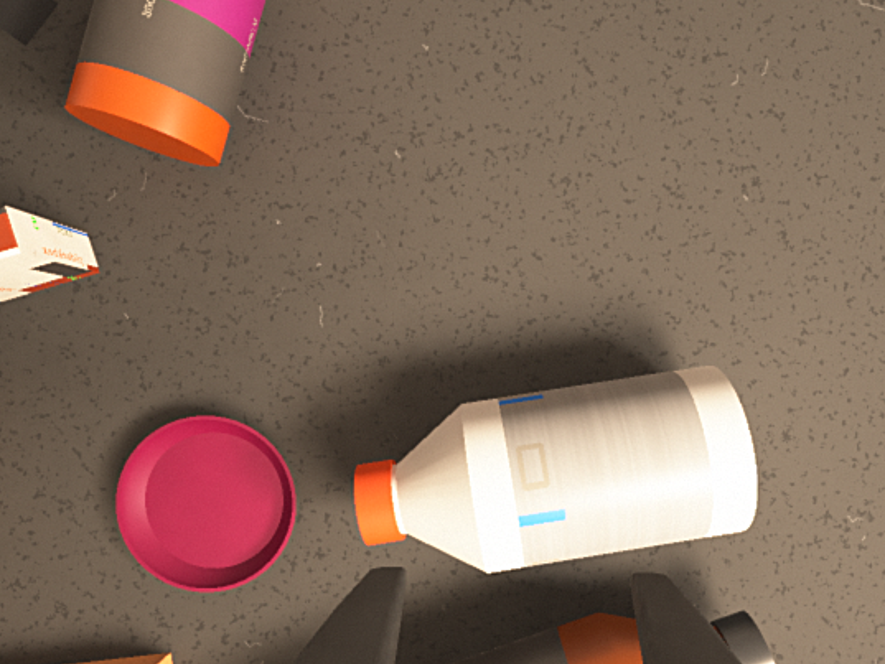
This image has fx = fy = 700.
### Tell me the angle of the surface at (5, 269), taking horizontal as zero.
90 degrees

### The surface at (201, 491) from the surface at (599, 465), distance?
166 millimetres

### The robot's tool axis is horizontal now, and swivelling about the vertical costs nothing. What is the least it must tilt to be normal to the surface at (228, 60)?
16 degrees

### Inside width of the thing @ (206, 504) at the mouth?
68 millimetres

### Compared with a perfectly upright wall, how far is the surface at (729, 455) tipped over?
86 degrees

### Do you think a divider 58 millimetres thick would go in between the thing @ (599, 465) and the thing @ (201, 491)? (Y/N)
N

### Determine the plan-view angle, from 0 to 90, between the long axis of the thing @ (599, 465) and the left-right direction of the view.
9 degrees

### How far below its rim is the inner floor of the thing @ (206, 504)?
8 millimetres

